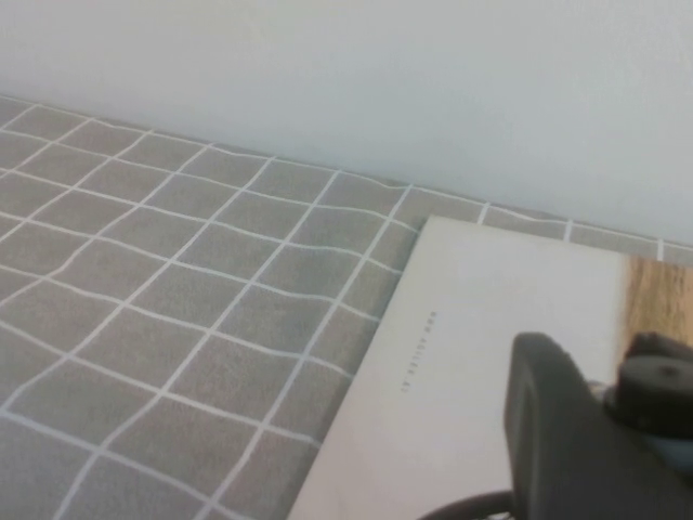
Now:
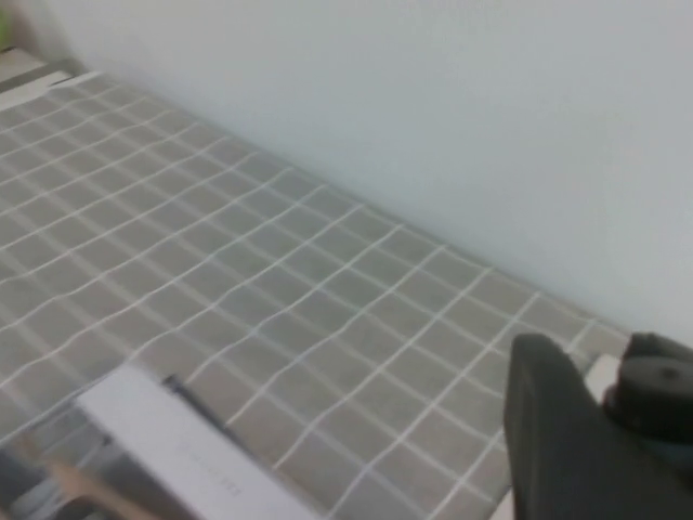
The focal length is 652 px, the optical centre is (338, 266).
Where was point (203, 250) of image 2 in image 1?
out of view
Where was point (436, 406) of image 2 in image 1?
[216, 332]
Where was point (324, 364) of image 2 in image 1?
[34, 317]
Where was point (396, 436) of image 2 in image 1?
[156, 389]
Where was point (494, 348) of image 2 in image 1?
[292, 242]
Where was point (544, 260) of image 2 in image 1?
[337, 125]
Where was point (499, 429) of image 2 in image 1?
[310, 338]
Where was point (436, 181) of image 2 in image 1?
[176, 50]
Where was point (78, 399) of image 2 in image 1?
out of view
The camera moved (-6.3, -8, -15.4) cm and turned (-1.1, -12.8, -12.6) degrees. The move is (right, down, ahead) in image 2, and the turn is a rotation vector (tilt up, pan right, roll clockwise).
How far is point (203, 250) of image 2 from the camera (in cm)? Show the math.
Same point in image 1: out of view, so can't triangulate
Estimated depth ~ 60.1 cm
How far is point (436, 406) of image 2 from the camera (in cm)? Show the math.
Same point in image 1: (216, 332)
Lens distortion: small
With the camera's turn undone = (216, 332) rotated by (1.1, 12.8, 12.6) degrees = (352, 307)
Disparity in y = 307 - 406 = -99 px
Pixels from centre = 307 - 266 = 41 px
Depth = (focal length * move down - pixels from centre * move ahead) / disparity = (652 * (-8) - 41 * (-15.4)) / (-99) = (-5216 - (-631.4)) / (-99) = -4584.6 / (-99) = 46.3 cm
